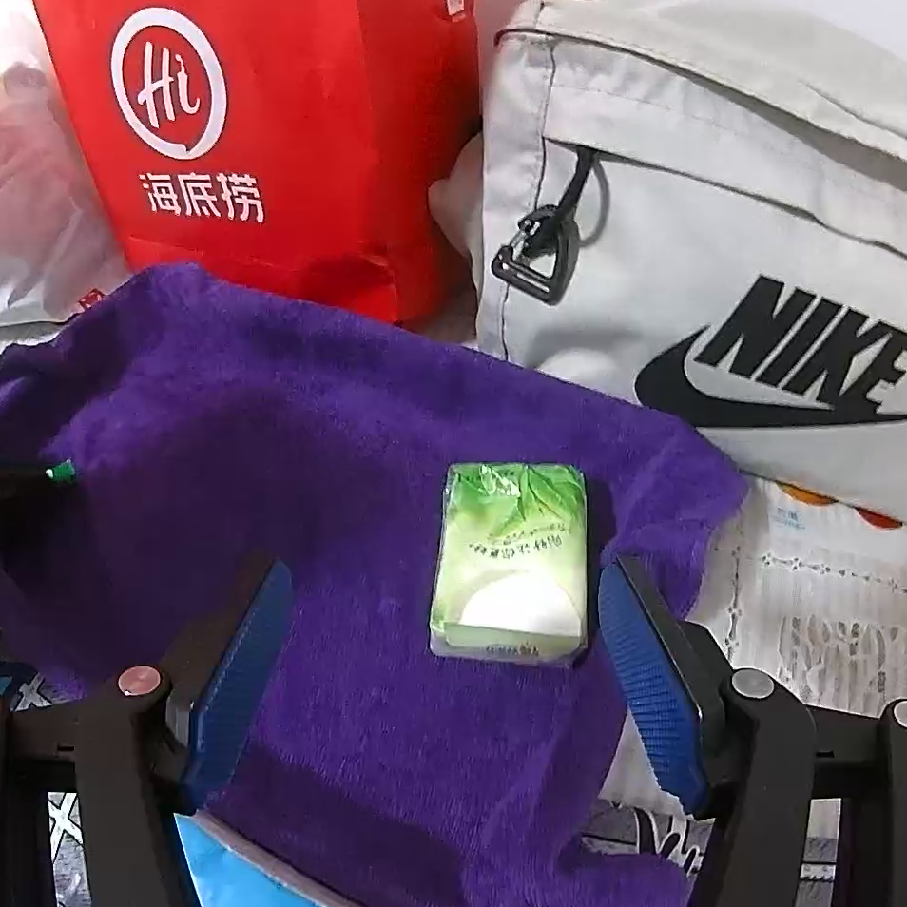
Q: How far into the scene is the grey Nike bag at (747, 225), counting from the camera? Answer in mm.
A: 188 mm
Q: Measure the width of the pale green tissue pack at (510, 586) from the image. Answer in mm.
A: 52 mm
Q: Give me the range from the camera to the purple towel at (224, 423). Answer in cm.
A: 28.5 cm
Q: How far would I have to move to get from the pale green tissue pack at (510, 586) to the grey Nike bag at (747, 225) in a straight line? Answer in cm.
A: 15.7 cm
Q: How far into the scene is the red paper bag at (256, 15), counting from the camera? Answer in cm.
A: 19.0 cm
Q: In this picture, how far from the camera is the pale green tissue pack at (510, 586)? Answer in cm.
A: 19.4 cm
